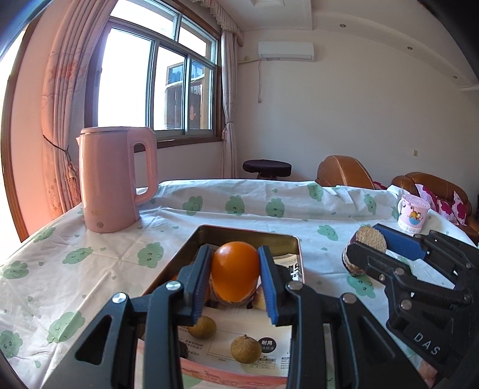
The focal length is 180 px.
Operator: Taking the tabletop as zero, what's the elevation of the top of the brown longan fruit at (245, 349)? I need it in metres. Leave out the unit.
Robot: 0.024
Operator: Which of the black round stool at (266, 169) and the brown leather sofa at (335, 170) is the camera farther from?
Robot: black round stool
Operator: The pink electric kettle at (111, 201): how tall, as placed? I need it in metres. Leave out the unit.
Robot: 0.201
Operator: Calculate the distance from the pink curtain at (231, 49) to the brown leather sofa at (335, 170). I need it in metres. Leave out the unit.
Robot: 2.054
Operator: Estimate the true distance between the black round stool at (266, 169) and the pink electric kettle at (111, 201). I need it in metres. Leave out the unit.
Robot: 1.879
